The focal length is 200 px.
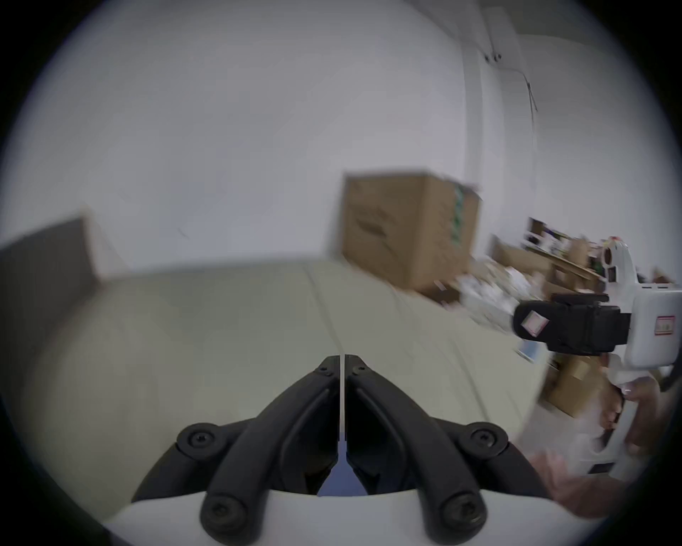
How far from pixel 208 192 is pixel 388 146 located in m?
1.161

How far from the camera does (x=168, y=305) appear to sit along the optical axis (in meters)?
0.529

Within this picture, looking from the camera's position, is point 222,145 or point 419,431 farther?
point 222,145

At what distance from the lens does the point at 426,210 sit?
2.319 ft

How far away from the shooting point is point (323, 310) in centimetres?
63.3

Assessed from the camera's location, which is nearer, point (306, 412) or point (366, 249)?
point (306, 412)

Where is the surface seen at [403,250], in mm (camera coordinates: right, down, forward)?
(267, -101, 834)

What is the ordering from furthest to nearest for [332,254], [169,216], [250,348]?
[332,254]
[169,216]
[250,348]

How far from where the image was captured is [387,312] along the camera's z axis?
660 millimetres

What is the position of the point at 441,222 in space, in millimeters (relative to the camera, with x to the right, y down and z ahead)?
(414, -213, 756)

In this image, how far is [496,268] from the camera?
1.150m

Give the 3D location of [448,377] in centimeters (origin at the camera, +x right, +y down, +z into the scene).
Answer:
(24.2, 23.4, 37.8)

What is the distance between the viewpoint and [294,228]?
1093 mm

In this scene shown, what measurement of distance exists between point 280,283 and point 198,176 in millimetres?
675

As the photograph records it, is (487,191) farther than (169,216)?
Yes

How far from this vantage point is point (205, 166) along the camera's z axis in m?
0.739

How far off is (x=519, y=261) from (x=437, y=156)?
44.53 inches

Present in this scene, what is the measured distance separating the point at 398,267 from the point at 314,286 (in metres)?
0.376

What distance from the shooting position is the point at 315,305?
66.0 cm

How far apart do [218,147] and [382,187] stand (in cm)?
83.2

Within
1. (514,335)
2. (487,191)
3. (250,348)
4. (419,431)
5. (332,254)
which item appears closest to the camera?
(419,431)

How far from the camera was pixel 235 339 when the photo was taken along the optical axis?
0.449 meters

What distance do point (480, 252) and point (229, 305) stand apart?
2.692m
